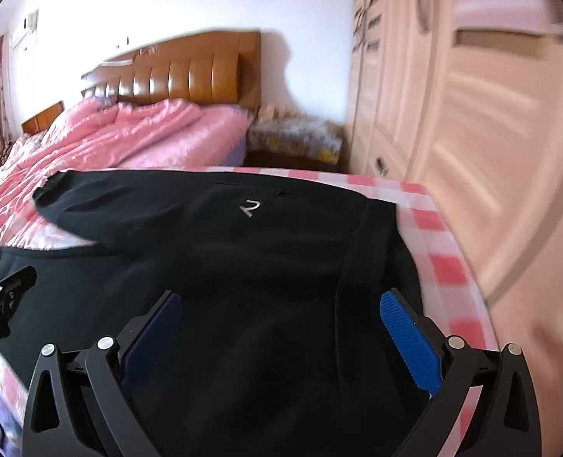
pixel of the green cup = Not found.
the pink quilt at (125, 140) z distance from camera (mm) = 856
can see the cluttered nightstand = Yes.
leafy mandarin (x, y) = No leafy mandarin in this image.
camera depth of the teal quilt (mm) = Not visible.
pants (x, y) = (240, 264)
